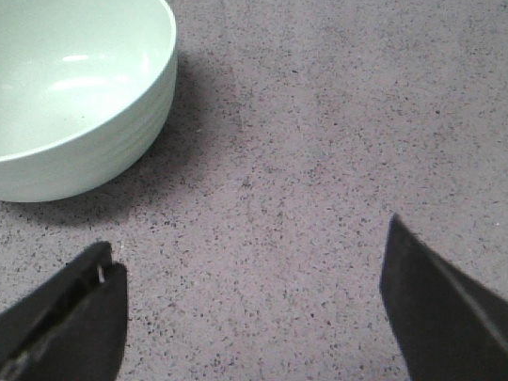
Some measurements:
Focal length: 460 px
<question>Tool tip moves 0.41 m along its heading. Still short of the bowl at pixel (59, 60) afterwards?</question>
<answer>No.</answer>
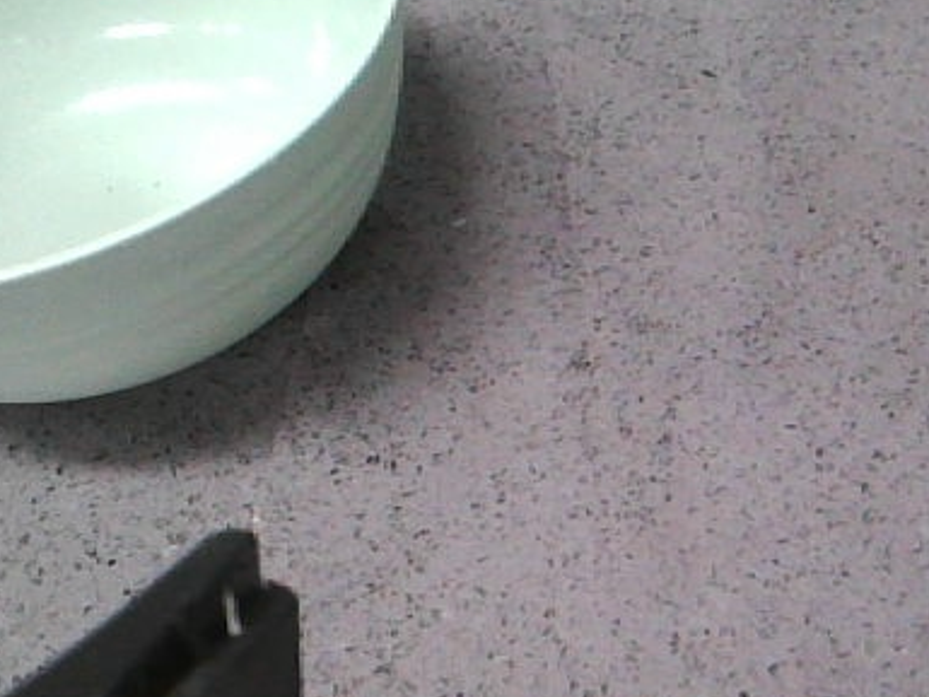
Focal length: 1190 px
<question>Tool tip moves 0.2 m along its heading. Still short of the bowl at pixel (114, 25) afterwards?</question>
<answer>Yes.</answer>
